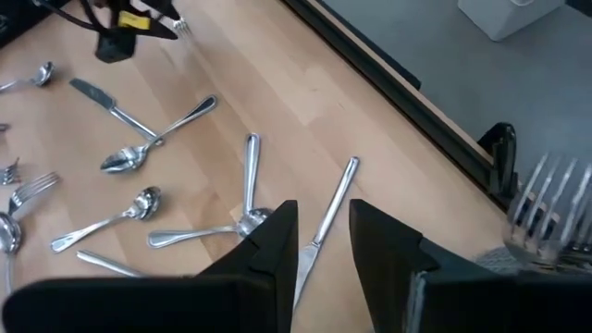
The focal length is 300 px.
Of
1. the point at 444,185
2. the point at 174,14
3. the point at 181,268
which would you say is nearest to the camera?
the point at 444,185

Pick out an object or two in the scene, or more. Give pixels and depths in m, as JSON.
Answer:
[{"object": "table knife", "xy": [323, 222], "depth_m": 0.345}]

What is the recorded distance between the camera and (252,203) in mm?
369

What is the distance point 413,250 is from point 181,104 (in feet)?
1.417

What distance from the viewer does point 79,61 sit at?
509 mm

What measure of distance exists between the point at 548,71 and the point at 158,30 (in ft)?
4.857

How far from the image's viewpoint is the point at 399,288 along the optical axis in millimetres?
67

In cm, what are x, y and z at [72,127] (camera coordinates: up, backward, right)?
(5.8, -46.4, -34.5)

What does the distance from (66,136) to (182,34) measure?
0.240 meters

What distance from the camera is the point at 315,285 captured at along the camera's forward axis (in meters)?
0.328

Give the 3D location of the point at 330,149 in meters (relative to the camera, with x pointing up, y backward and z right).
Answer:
(0.019, -0.375, 0.044)

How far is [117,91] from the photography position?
1.544 feet

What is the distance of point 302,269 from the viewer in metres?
0.332

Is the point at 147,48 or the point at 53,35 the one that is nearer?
the point at 147,48

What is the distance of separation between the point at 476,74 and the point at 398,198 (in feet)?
4.017

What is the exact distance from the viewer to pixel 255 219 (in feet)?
1.101

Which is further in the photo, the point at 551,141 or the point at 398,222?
the point at 551,141

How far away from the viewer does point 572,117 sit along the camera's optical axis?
1.148m
